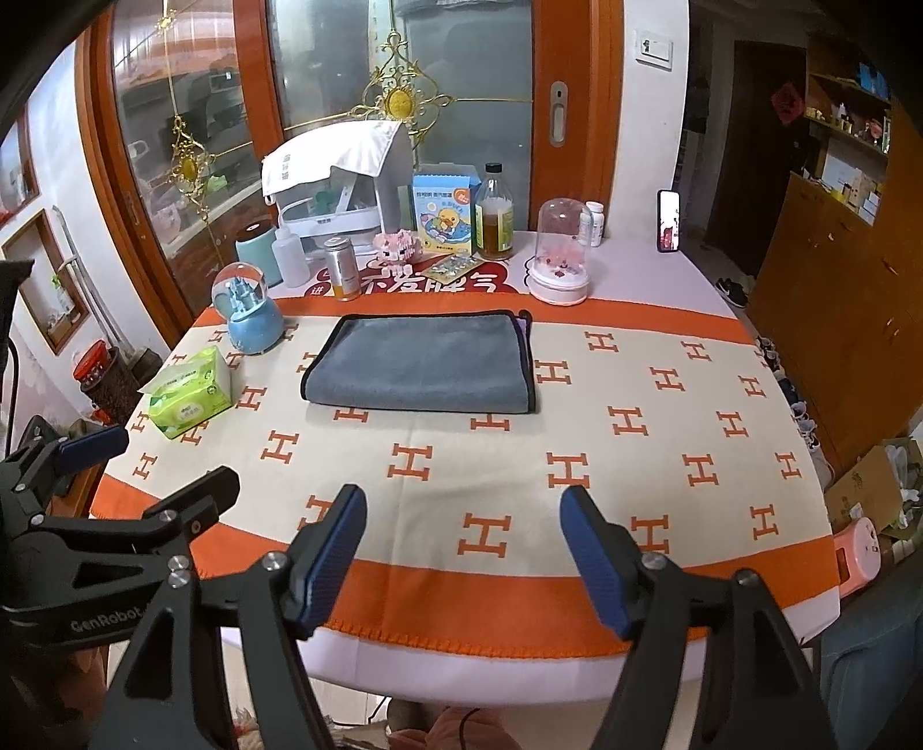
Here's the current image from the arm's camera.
### With only the camera's flash as light, would the tissue pack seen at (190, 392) receive more flash light than the phone?
yes

### Suppose this photo were printed on window glass so it reads correctly from indoors. Seen from outdoors, is the phone to the right or left of the tissue pack?
left

### Which would a tape measure from the camera show a bigger reading for, the phone or the tissue pack?
the phone

### Looking at the front of a transparency of this image, is the tissue pack on the left or right of the phone?
left

